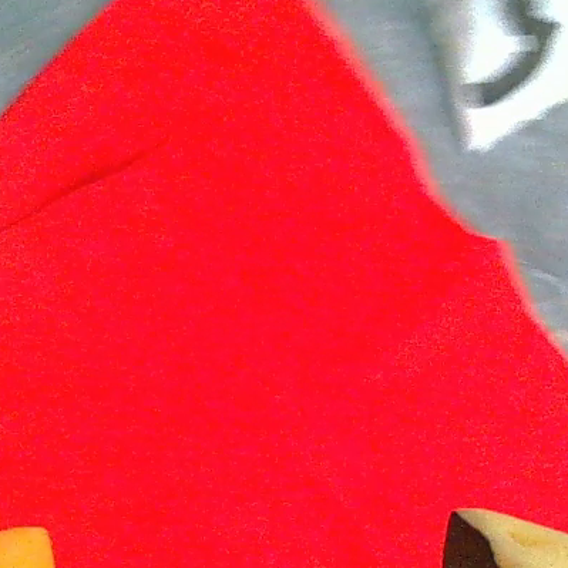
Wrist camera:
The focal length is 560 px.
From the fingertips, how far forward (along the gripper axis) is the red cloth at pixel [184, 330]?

12.9 cm

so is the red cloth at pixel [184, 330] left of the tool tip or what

yes

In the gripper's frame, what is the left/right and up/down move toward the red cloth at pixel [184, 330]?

2.5 cm to the left; 2.3 cm down

